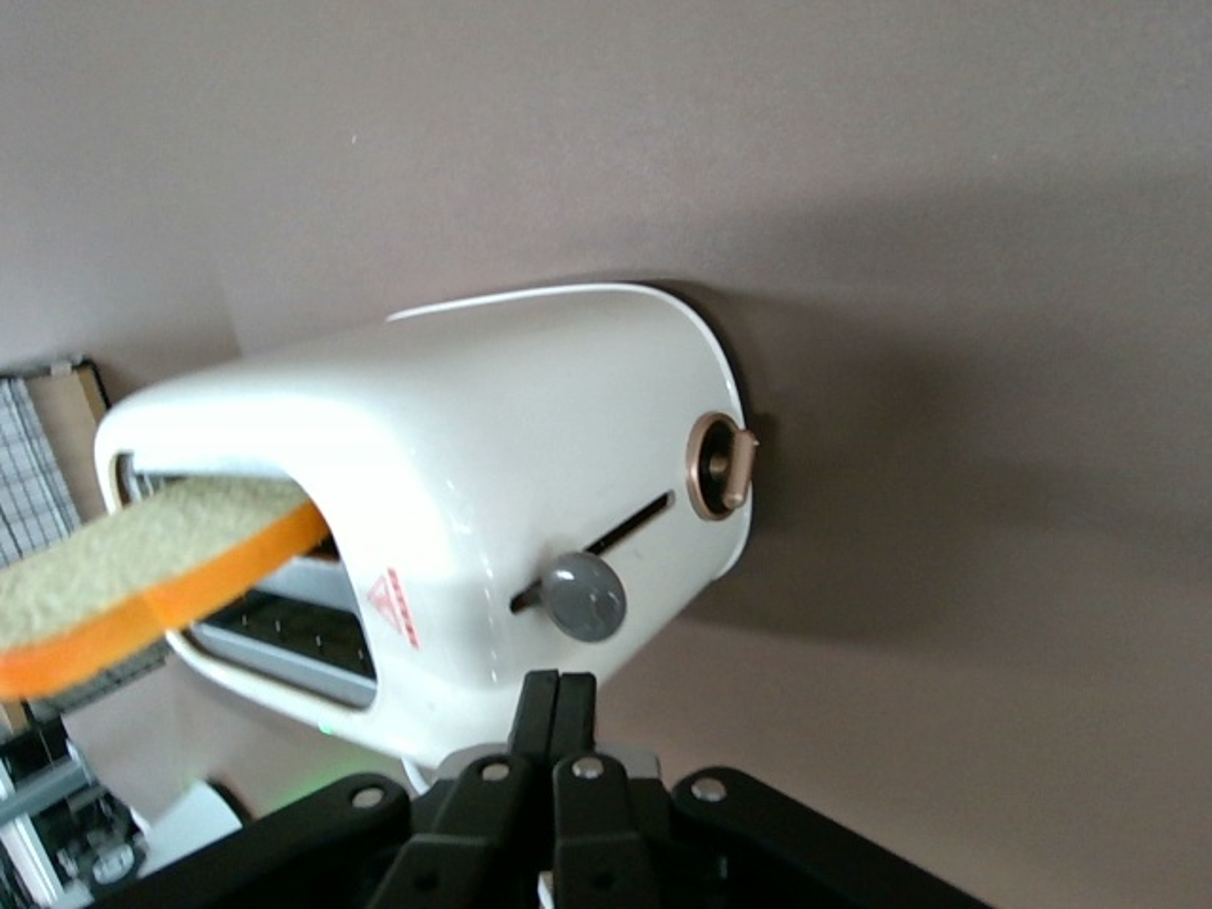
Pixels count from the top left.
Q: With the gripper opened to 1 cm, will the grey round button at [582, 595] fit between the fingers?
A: No
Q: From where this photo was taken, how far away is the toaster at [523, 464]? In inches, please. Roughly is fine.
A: 8 in
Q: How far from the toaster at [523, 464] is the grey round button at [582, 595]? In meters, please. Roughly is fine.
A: 0.04 m
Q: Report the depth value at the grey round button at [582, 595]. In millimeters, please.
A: 183 mm
